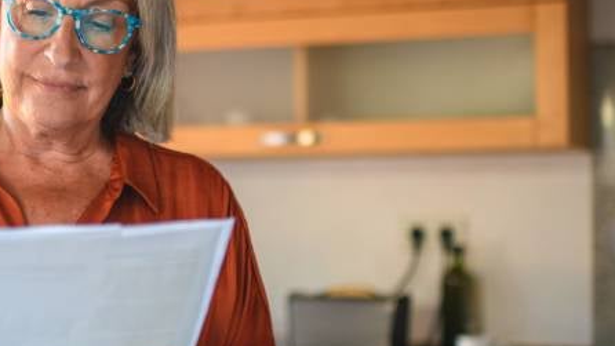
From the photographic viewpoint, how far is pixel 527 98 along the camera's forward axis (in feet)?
10.0

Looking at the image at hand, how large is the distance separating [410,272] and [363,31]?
2.23 ft

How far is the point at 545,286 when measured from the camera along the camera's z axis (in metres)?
3.31

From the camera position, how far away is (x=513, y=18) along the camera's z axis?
3.03 m

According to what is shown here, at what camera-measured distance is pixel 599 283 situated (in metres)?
3.27

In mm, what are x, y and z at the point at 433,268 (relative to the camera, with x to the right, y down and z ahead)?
(330, 252, 3387)

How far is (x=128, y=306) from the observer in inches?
40.5

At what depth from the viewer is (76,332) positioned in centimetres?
102

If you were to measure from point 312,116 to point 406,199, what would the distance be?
382mm

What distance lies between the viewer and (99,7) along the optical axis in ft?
4.62

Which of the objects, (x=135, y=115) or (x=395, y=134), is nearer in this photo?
(x=135, y=115)

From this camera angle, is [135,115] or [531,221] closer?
[135,115]

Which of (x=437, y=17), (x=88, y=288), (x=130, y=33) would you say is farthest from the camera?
(x=437, y=17)

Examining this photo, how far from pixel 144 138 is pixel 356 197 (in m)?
1.91

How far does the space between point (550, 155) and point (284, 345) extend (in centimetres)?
88

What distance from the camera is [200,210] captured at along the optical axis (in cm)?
147

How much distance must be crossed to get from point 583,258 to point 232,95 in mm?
982

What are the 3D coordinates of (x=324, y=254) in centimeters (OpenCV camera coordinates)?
(5, 22, 348)

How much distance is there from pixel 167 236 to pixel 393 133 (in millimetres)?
2124

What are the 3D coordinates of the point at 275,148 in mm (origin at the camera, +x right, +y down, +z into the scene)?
(-82, -62, 3196)

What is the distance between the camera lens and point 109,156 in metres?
1.48

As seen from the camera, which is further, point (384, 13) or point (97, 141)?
point (384, 13)

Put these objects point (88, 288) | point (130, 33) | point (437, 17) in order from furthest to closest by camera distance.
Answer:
point (437, 17) → point (130, 33) → point (88, 288)
